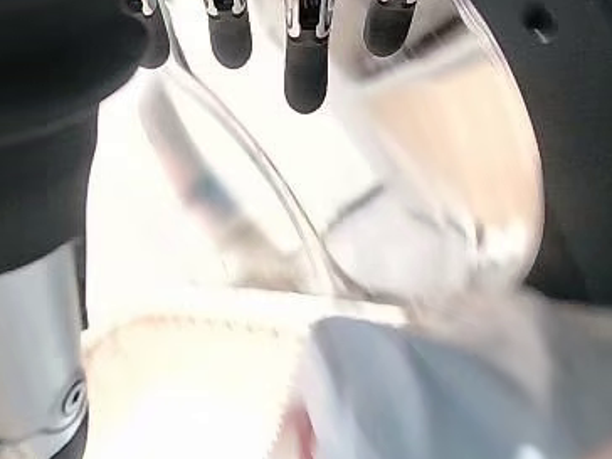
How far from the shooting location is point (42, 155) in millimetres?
58

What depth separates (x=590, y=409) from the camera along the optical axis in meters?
0.172

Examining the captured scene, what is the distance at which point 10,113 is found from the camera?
5.1cm

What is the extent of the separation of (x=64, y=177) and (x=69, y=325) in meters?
0.026

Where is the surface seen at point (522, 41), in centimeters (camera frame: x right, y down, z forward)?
(7.5, -6.7, 19.5)

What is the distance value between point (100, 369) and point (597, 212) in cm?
36.5

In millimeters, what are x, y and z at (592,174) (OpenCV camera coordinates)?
(103, -21, 207)

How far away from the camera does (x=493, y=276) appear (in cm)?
27.3

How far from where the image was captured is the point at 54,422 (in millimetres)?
82

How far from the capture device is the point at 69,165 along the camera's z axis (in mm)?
62

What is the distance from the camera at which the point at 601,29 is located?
0.177 meters

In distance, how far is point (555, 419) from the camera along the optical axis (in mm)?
172

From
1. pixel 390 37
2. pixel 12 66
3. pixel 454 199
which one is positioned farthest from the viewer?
pixel 454 199

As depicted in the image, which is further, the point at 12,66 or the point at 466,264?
the point at 466,264

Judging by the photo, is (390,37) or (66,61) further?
(390,37)

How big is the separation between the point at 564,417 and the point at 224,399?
238 millimetres

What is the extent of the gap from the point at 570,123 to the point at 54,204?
0.189 m
